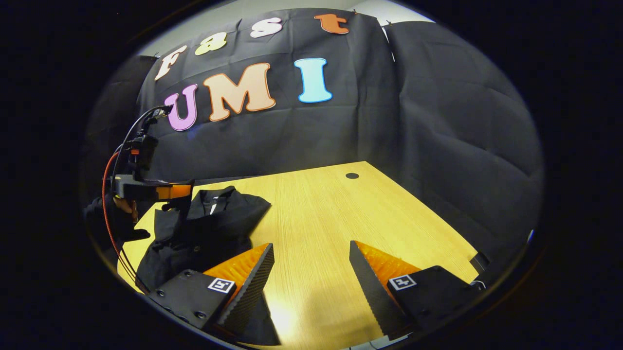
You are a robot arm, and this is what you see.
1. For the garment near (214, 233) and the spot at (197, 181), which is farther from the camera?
spot at (197, 181)
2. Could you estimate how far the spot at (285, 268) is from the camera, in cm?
26.9
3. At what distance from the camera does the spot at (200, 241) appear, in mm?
320
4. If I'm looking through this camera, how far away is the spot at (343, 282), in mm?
227
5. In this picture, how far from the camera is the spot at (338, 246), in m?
0.310
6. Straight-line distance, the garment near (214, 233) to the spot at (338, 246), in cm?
29.8
